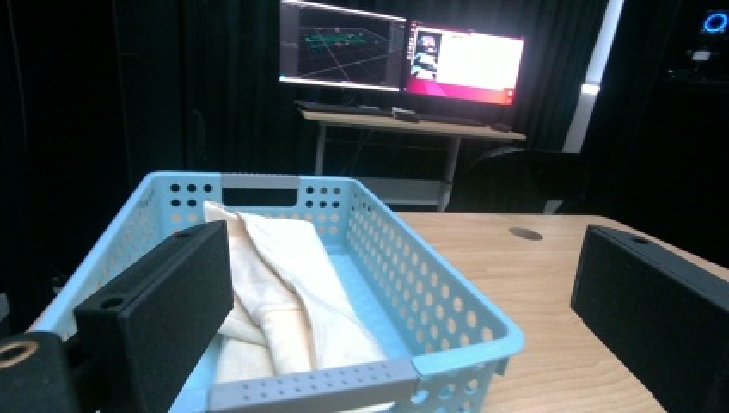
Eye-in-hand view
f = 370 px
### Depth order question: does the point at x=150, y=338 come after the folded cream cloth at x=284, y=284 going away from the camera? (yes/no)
no

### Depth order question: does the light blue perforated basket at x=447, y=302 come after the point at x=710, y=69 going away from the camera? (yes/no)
no

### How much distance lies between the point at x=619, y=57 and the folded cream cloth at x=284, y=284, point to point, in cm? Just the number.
170.2

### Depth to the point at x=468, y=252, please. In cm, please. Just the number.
48.0

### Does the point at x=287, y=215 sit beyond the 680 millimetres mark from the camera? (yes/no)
no

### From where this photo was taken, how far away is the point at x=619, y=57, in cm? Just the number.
144.1

